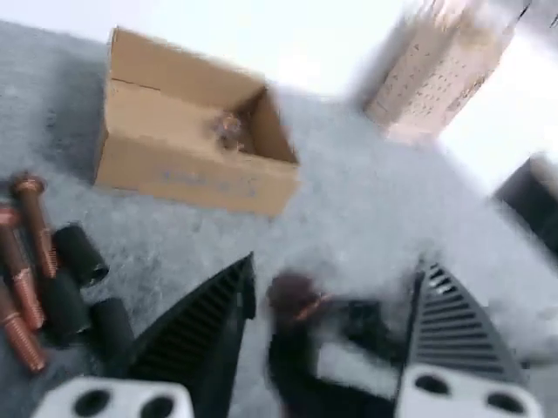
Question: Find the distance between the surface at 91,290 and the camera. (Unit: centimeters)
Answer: 21.4 cm

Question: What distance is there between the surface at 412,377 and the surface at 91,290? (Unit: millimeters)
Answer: 189 mm

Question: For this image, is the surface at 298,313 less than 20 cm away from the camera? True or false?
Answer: True

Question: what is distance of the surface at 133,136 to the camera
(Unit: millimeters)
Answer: 245 mm

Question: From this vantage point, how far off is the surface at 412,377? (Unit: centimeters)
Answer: 7.5 cm

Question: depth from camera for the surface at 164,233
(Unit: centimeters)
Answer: 26.6 cm

